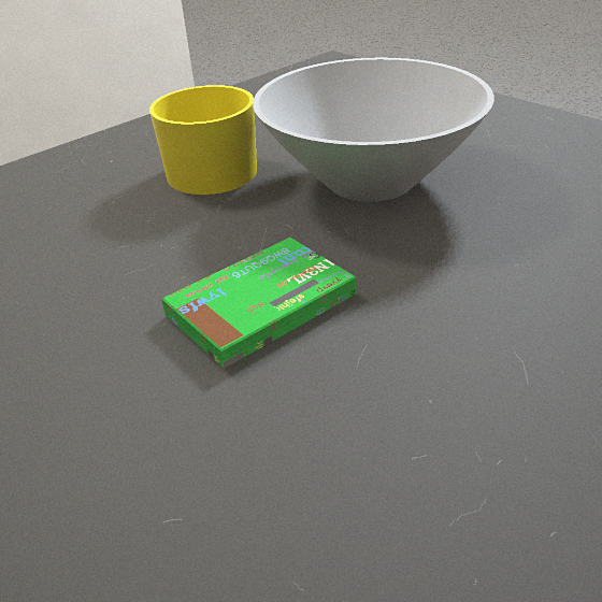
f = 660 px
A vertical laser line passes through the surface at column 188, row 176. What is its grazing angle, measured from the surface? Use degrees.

About 3 deg.

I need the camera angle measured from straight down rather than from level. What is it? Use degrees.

About 53 deg.

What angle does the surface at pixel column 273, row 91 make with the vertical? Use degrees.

About 30 deg.

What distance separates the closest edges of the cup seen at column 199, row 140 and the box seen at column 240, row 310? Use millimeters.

About 90 mm.

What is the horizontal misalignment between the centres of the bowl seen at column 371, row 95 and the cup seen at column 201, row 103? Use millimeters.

About 111 mm.

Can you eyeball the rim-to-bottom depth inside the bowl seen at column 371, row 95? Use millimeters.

About 55 mm.

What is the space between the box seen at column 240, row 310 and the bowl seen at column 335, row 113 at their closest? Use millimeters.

About 47 mm.

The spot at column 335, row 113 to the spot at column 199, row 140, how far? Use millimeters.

About 103 mm.

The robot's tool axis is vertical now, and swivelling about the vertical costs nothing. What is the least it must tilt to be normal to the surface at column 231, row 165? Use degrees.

About 87 deg.

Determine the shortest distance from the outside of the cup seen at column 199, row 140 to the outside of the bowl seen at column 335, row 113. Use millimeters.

About 8 mm.

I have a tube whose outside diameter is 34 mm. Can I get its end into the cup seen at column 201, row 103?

Yes.

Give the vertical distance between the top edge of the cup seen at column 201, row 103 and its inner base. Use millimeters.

About 44 mm.

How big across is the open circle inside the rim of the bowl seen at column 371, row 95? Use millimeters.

About 137 mm.

